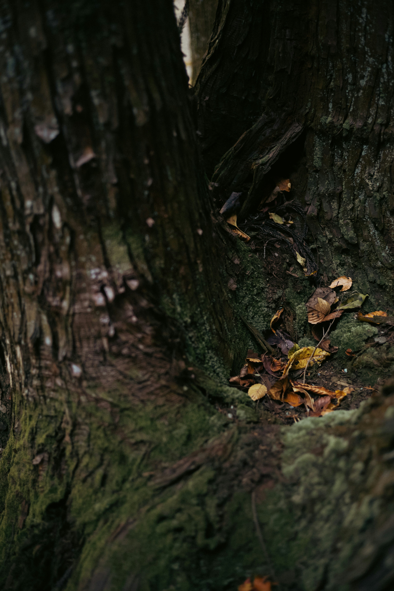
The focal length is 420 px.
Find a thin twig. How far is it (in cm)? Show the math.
Pixel: (261, 536)
Opposite edges: (251, 493), (277, 588)
Apparent span = √((277 - 251)² + (588 - 493)²) = 98 px
True span ≈ 12.0 cm
Distance = focal length · true span / apparent span = 420 · 12.0 / 98 = 51.4 cm
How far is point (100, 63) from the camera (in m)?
0.516
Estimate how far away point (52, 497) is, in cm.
60.0
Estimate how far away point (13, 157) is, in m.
0.539
